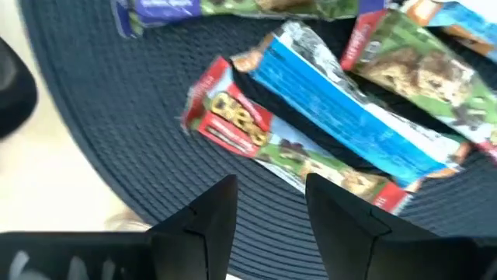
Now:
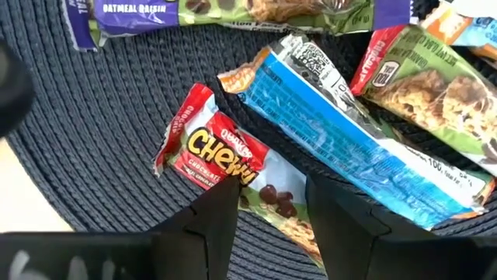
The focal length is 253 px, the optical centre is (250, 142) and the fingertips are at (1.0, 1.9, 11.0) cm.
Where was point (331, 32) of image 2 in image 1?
[324, 18]
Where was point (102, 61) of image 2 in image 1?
[137, 49]
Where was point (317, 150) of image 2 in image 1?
[314, 116]
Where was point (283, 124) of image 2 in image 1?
[286, 94]
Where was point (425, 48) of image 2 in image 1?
[403, 29]
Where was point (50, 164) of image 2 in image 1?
[95, 136]
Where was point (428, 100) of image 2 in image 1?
[405, 72]
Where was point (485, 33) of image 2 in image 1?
[452, 14]
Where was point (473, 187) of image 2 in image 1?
[447, 147]
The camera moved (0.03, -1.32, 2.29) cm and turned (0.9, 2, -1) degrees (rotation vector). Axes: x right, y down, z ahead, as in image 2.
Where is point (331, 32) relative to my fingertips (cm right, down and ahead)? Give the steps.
Match in image 1: (324, 18)
Lens distortion: small
Corrected for the turn = (324, 18) rotated by (-0.9, -2, 1) degrees = (316, 25)
Disparity in x = 316 − 331 = -15 px
Pixels from centre = 316 − 250 = 66 px
Depth = (focal length × move right − pixels from centre × move ahead) / disparity = (253 × 0.03 − 66 × 2.29) / (-15) = (7.59 − 151.14) / (-15) = -143.55 / (-15) = 9.6 cm
Right of the camera = (x − centre x) × depth / focal length = (331 − 250) × 9.6 / 253 = 3.1 cm
Down from the camera = (y − centre y) × depth / focal length = (32 − 142) × 9.6 / 253 = -4.2 cm
Offset = (right, down, depth) − fingertips = (3.1, -4.2, 9.6) − (1.0, 1.9, 11.0) = (2.1, -6.1, -1.4) cm
Between the fingers? no
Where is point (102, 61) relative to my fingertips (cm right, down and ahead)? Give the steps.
Match in image 1: (137, 49)
Lens distortion: small
Corrected for the turn = (137, 49) rotated by (-0.9, -2, 1) degrees = (129, 50)
Disparity in x = 129 − 102 = 27 px
Pixels from centre = 129 − 250 = -121 px
Depth = (focal length × move right − pixels from centre × move ahead) / disparity = (253 × 0.03 − (-121) × 2.29) / 27 = (7.59 − (-277.09)) / 27 = 284.68 / 27 = 10.5 cm
Right of the camera = (x − centre x) × depth / focal length = (102 − 250) × 10.5 / 253 = -6.1 cm
Down from the camera = (y − centre y) × depth / focal length = (61 − 142) × 10.5 / 253 = -3.4 cm
Offset = (right, down, depth) − fingertips = (-6.1, -3.4, 10.5) − (1.0, 1.9, 11.0) = (-7.1, -5.3, -0.5) cm
Between the fingers? no
